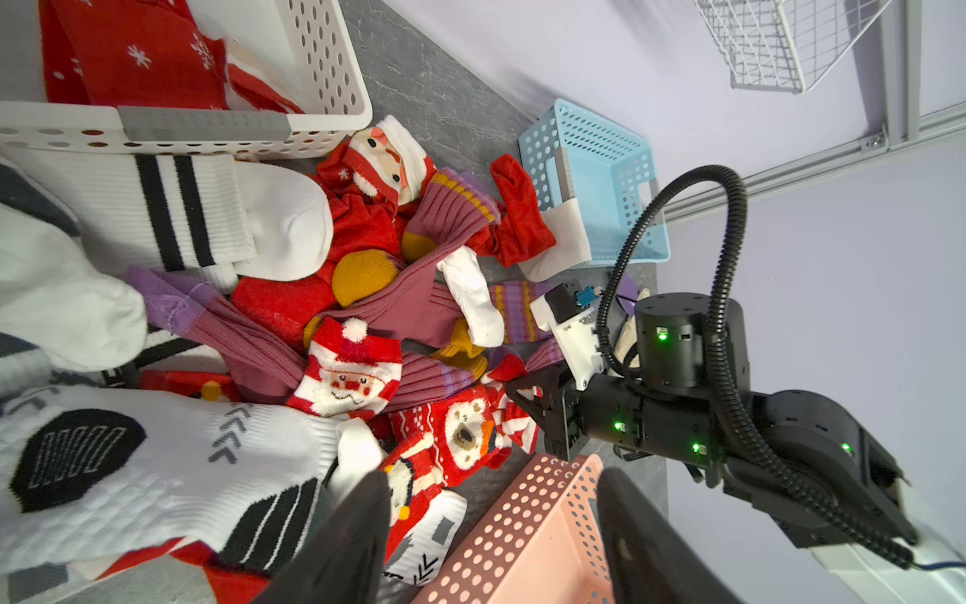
What is the forward (approach-axis) distance from the jaw tips to the white basket at x=297, y=34?
30.0 cm

The white snowflake at x=136, y=51: still ahead of the fingertips after they advance 40 cm in the direction they face? Write 1 for yes and 0 for no.
0

Tell me the sideways distance I'd have to cover to line up with the Santa sock at x=350, y=382.
10.7 cm left

Can you tell how far the Santa sock at x=350, y=382 is from the camera?
26.6 cm

Does pointing the jaws straight at the white basket at x=297, y=34 require an upward or a downward shift in the gripper camera image?
up

Gripper-to-white snowflake at x=136, y=51 alignment offset, please.
22.0 cm left; 12.1 cm up

